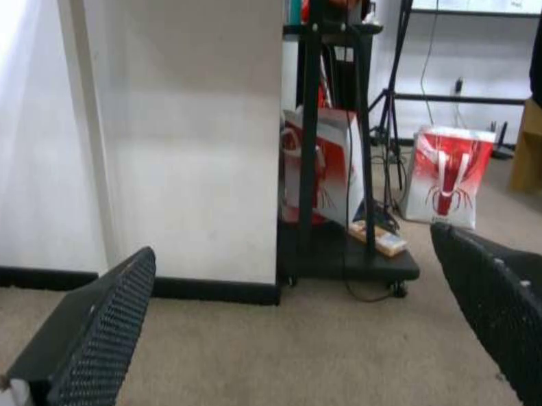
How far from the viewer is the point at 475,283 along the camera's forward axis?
3.72 inches

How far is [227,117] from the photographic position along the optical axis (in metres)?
0.82

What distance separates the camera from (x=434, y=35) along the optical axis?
107.86 inches

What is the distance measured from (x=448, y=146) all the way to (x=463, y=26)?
69.17 inches

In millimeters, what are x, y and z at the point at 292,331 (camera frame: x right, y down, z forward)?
(61, 251, 855)

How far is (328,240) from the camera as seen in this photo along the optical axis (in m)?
1.11

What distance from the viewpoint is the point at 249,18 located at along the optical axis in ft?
2.52

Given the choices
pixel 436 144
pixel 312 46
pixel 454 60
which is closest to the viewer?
pixel 312 46

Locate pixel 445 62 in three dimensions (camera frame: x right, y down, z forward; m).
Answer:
(1.448, -0.867, 2.791)

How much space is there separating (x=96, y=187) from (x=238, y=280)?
403mm

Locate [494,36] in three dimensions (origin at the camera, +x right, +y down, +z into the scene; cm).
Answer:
(180.8, -100.4, 272.3)

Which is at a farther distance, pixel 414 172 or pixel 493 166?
pixel 493 166

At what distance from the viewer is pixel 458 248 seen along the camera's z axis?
10.2cm

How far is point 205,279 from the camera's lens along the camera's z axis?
3.069ft

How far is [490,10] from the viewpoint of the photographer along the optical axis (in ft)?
7.82

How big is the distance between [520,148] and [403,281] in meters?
1.48

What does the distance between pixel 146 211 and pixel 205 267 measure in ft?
0.63

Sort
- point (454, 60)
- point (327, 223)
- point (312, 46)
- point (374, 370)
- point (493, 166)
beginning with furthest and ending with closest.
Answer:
point (454, 60)
point (493, 166)
point (327, 223)
point (312, 46)
point (374, 370)

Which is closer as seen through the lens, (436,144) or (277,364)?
(277,364)

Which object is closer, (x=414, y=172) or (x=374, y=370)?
(x=374, y=370)

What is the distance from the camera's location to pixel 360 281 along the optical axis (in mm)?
1064

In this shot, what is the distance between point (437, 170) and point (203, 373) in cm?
118.1

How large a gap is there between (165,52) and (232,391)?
59.7 centimetres
